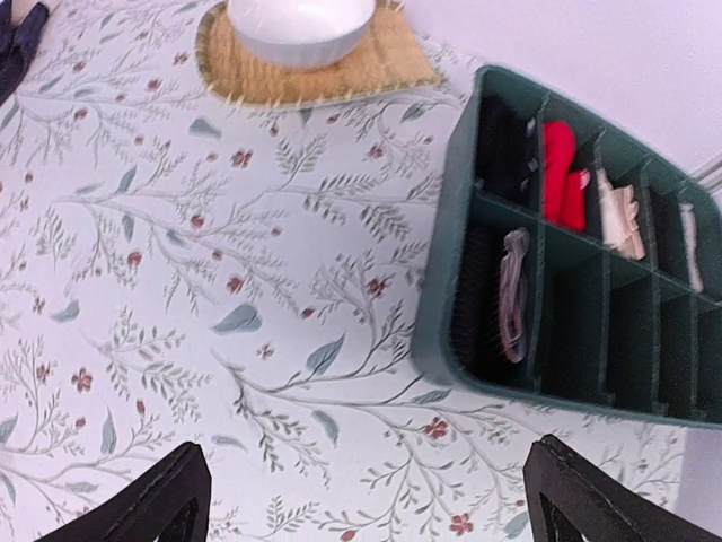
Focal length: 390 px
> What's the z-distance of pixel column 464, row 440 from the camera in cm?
24.2 cm
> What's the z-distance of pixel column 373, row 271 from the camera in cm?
26.9 cm
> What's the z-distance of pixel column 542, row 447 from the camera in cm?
8.9 cm
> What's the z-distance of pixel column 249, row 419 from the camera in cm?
22.2 cm
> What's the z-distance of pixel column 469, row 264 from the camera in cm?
23.4 cm
